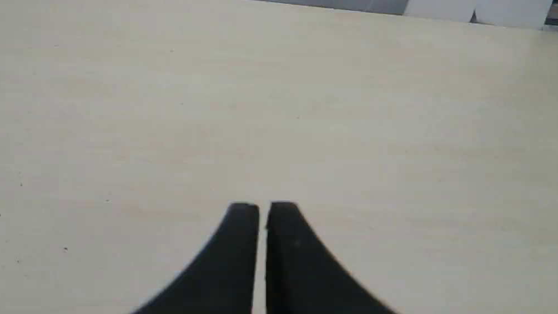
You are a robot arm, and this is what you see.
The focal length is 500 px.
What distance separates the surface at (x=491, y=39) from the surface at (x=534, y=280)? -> 42.4 centimeters
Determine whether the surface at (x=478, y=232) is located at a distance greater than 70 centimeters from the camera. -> No
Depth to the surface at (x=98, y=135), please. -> 38.8 centimeters
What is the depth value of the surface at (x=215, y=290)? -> 7.7 centimeters
